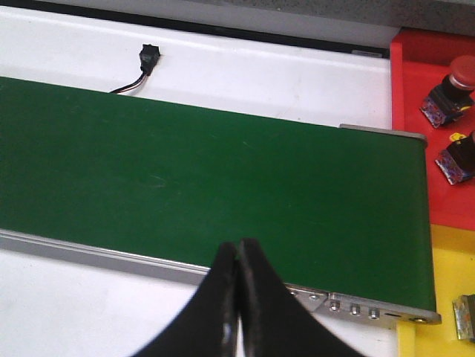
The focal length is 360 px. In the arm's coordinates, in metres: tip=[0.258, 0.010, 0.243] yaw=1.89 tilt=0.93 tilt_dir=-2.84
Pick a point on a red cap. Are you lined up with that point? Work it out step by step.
Red cap: pixel (462, 66)
Spot straight below the gripper: (242, 343)
Gap right in the image: about 0.221 m
Gap up in the image: about 0.240 m
Image right, in the arm's axes = (cos(yaw), sin(yaw)) = (cos(1.89), sin(1.89)) = (-0.314, 0.949)
Image up, in the arm's axes = (-sin(yaw), cos(yaw)) = (-0.949, -0.314)
Move = gap right * image right + gap up * image up = 0.221 * (-0.314, 0.949) + 0.240 * (-0.949, -0.314) = (-0.297, 0.134) m
Target = tip + move = (0.258, 0.010) + (-0.297, 0.134) = (-0.039, 0.144) m
Distance to move = sqrt((-0.297)^2 + 0.134^2) = 0.326 m
Lined up (within 0.02 m)? 0.326 >= 0.02, so no
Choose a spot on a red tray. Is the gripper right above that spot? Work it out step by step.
Red tray: pixel (423, 55)
Spot straight below the gripper: (242, 343)
Gap right in the image: about 0.230 m
Gap up in the image: about 0.323 m
Image right, in the arm's axes = (cos(yaw), sin(yaw)) = (cos(1.89), sin(1.89)) = (-0.314, 0.949)
Image up, in the arm's axes = (-sin(yaw), cos(yaw)) = (-0.949, -0.314)
Move = gap right * image right + gap up * image up = 0.230 * (-0.314, 0.949) + 0.323 * (-0.949, -0.314) = (-0.379, 0.117) m
Target = tip + move = (0.258, 0.010) + (-0.379, 0.117) = (-0.121, 0.127) m
Distance to move = sqrt((-0.379)^2 + 0.117^2) = 0.397 m
Lined up (within 0.02 m)? 0.397 >= 0.02, so no
